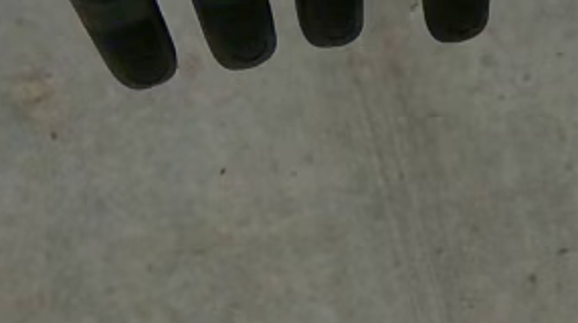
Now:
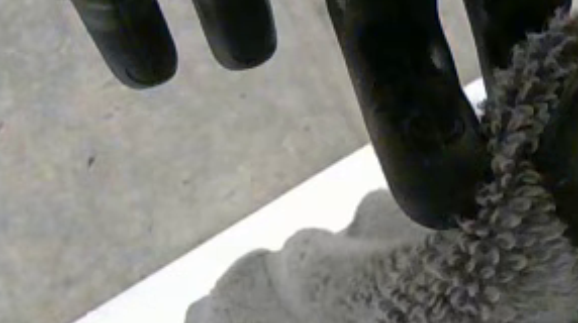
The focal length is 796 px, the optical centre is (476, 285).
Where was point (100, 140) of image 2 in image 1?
out of view
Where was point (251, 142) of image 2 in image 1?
out of view
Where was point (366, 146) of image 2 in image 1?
out of view
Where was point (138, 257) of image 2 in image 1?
out of view
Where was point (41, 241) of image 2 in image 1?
out of view
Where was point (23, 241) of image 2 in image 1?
out of view
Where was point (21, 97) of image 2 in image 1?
out of view
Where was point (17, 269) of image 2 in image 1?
out of view
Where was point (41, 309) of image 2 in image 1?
out of view
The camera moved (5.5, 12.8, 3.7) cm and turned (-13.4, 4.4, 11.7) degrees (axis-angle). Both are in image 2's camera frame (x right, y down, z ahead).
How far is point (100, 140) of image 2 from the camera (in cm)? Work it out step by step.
Same point in image 1: out of view, so can't triangulate
Depth ≈ 61.4 cm
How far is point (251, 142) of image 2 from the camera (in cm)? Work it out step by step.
Same point in image 1: out of view, so can't triangulate
Depth ≈ 66.6 cm
